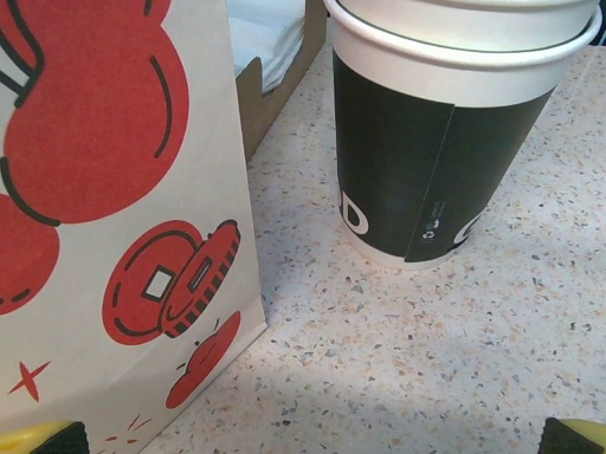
Would moving the gripper right in the camera's view bring it closer to the cup near (489, 18)?
(A) no
(B) yes

(B)

Hit the cup near (489, 18) sideways toward the nearest side edge of the frame. Which way is that, left or right?
(A) left
(B) right

(B)

